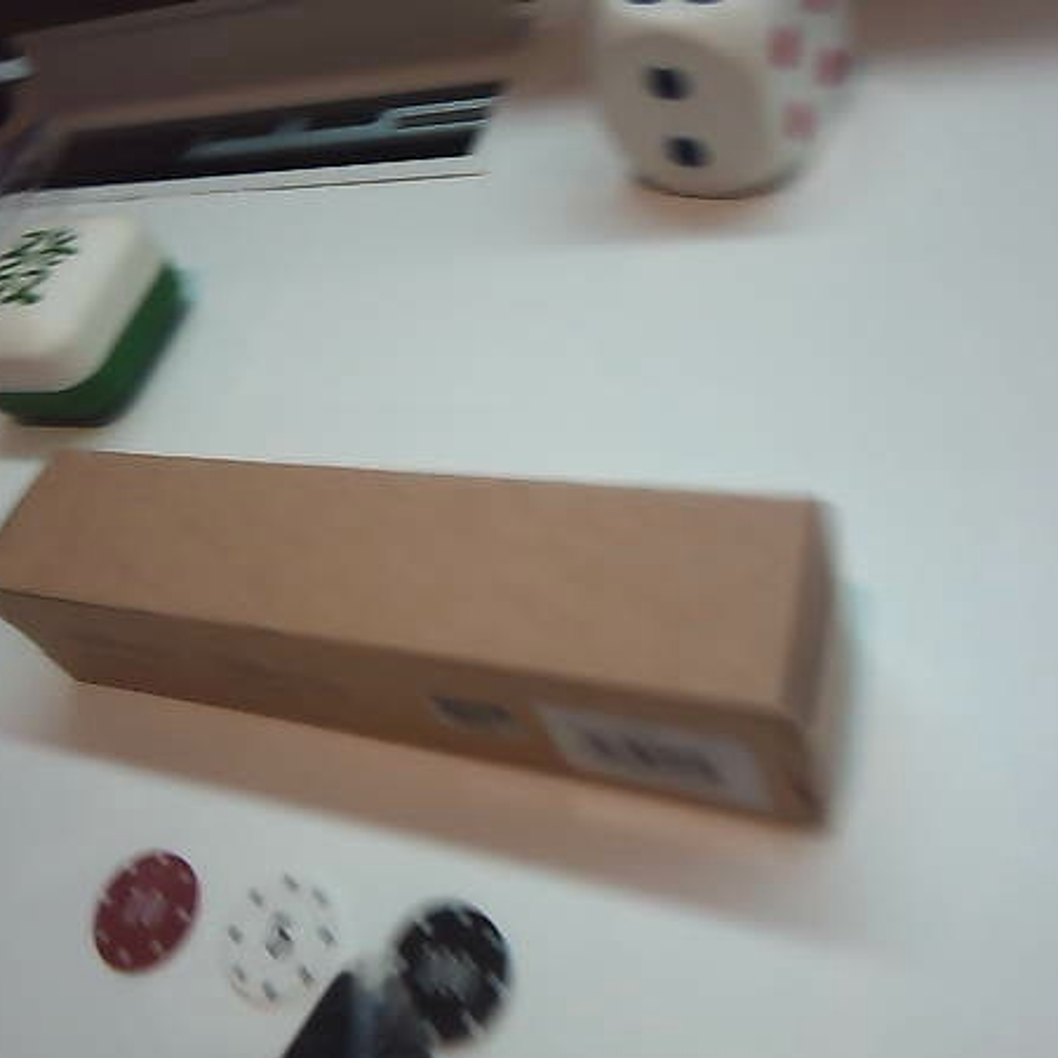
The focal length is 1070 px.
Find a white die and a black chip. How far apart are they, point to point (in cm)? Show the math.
White die: at (718, 88), depth ≈ 42.2 cm
Black chip: at (450, 951), depth ≈ 31.7 cm
Gap across the image ≈ 31.8 cm
Depth gap = 42.2 - 31.7 = 10.5 cm
Total distance = √(gap across the image² + depth gap²) = √(31.8² + 10.5²) = 33.5 cm
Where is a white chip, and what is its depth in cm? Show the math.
Position in the image: (283, 941)
Opposite edges: (260, 882), (298, 996)
Size in pixels = √((298 - 260)² + (996 - 882)²) = 120 px
Real size ≈ 3.9 cm
Distance = focal length · real size / size in pixels = 1070 · 3.9 / 120 = 34.8 cm
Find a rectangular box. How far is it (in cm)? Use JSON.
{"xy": [598, 633], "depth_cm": 28.3}
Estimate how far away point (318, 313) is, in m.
0.520
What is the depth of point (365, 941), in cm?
32.8
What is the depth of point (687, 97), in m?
0.431
